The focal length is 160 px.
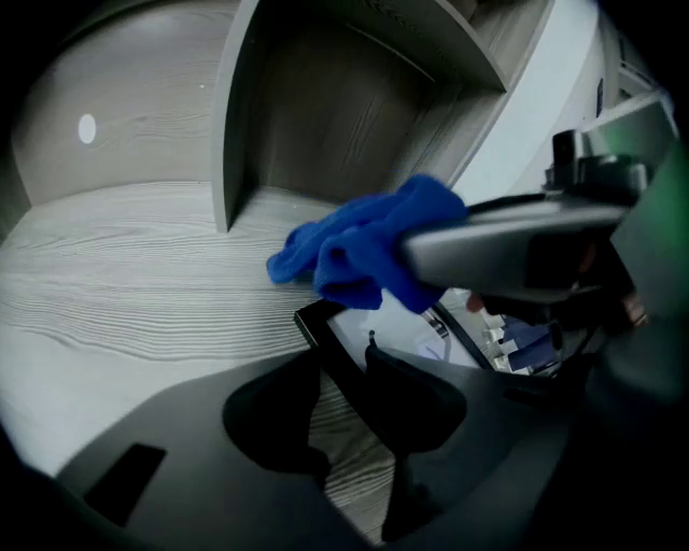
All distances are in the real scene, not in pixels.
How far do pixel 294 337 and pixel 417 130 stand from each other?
13.73 inches

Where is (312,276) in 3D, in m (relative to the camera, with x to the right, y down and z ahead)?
(-0.030, 0.002, 0.153)

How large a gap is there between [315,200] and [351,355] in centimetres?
24.2

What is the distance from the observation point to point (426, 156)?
204 millimetres

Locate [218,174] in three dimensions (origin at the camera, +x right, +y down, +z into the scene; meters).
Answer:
(-0.104, -0.082, 0.101)

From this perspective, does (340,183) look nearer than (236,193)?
No

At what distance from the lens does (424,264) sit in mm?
62

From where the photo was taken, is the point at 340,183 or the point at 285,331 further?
the point at 340,183

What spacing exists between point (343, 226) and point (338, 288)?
36 mm

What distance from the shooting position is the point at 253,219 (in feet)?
0.572

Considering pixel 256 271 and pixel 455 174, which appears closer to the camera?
pixel 256 271

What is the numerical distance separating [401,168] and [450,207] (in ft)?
0.828

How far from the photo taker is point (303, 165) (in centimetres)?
23.1

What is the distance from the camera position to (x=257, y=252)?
0.482 feet

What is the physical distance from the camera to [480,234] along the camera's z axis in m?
0.041

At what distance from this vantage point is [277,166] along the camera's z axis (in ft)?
0.720

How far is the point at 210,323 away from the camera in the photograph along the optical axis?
0.303ft

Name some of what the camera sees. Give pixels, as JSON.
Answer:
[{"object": "grey desk", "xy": [130, 281]}]
